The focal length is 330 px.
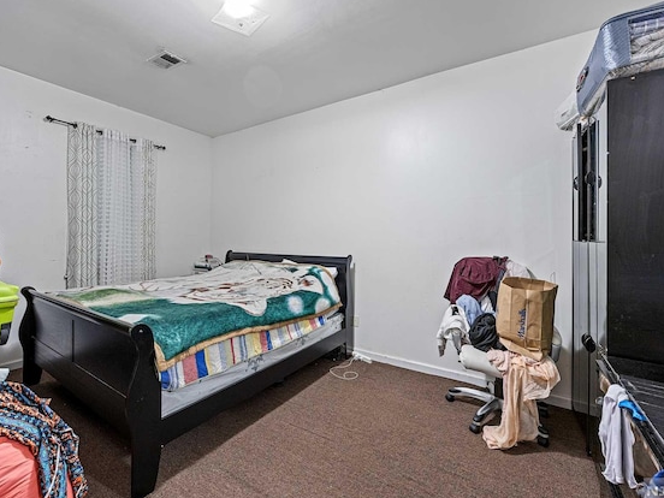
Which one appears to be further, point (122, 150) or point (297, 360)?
point (122, 150)

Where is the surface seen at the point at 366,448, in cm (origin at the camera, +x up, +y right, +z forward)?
(-116, 20, 193)

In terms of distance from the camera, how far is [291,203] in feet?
12.5

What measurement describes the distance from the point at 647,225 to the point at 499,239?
129 cm

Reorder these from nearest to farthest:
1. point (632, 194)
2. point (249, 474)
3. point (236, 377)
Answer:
point (632, 194) < point (249, 474) < point (236, 377)

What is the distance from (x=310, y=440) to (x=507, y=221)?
84.4 inches

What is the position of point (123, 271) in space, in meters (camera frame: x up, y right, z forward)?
(-0.24, -2.27, 3.54)

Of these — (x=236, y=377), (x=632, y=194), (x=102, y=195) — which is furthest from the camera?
(x=102, y=195)

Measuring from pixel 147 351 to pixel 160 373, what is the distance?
142mm

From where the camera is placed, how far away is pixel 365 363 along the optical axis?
3210mm

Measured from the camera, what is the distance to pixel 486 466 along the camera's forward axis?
1.80 metres

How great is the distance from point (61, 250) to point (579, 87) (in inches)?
168

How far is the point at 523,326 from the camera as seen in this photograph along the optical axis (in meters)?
1.94

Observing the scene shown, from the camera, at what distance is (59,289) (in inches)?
123

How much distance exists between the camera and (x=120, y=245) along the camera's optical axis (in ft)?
11.5

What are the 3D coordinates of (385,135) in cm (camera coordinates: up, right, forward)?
(109, 51, 322)

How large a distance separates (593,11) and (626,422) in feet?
7.86

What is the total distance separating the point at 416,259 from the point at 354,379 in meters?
1.20

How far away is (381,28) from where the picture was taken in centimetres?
229

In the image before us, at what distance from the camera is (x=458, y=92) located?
2861 mm

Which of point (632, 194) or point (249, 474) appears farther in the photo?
point (249, 474)

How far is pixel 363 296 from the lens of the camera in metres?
3.35

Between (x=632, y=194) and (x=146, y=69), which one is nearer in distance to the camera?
(x=632, y=194)
